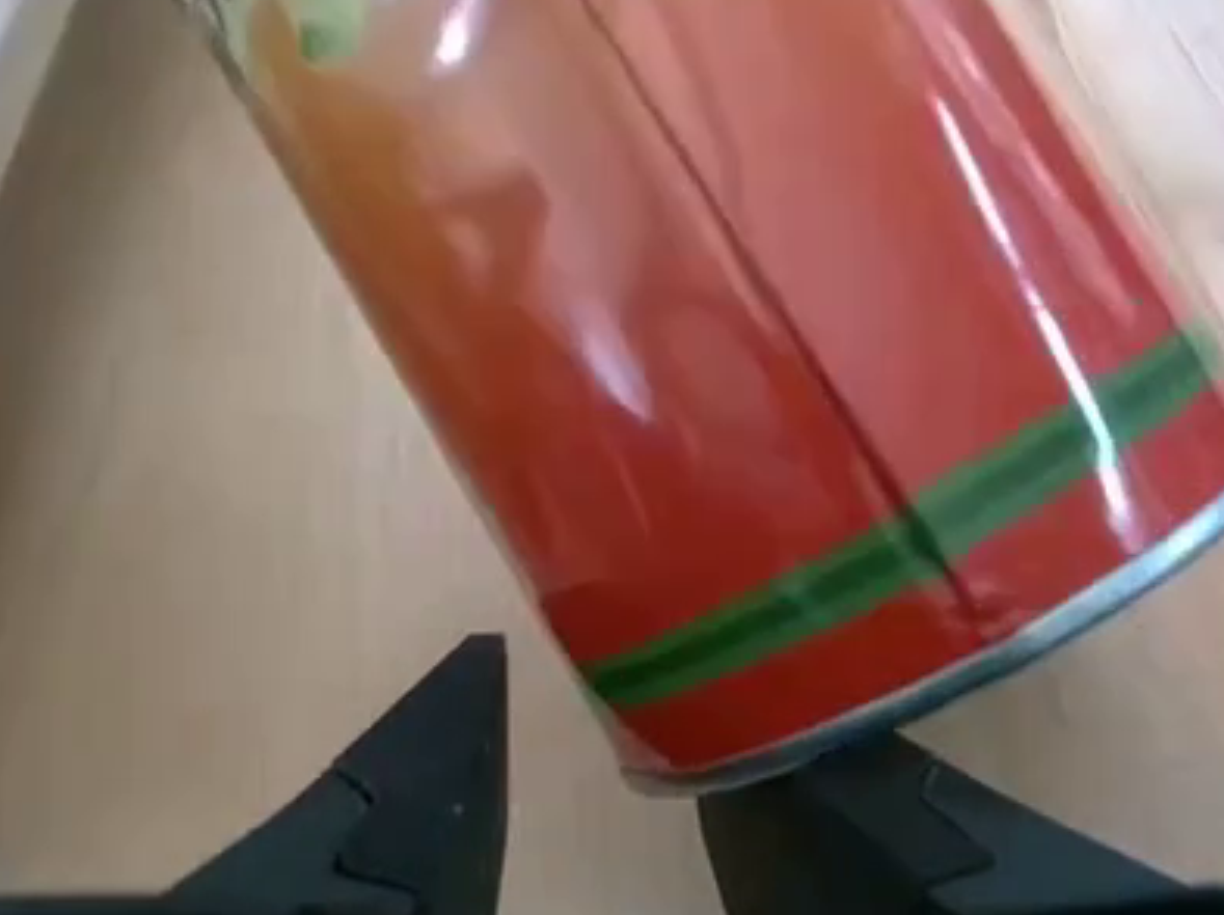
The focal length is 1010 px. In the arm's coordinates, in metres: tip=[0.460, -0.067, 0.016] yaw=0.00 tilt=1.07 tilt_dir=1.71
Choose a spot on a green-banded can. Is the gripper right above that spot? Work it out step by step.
Green-banded can: at (833, 328)
Going straight down, the gripper lands at: (619, 681)
Error right in the picture ≈ 0.023 m
Error up in the picture ≈ -0.001 m
Picture right, in the arm's axes = (cos(yaw), sin(yaw)) = (cos(0.00), sin(0.00)) = (1.000, 0.000)
Picture up, in the arm's axes = (-sin(yaw), cos(yaw)) = (0.000, 1.000)
Move = error right × picture right + error up × picture up = 0.023 × (1.000, 0.000) + (-0.001) × (0.000, 1.000) = (0.023, -0.001) m
Goal = tip + move = (0.460, -0.067) + (0.023, -0.001) = (0.483, -0.068) m
Length of the move = √(0.023² + (-0.001)²) = 0.023 m
Lined up (within 0.02 m)? 0.023 ≥ 0.02, so no
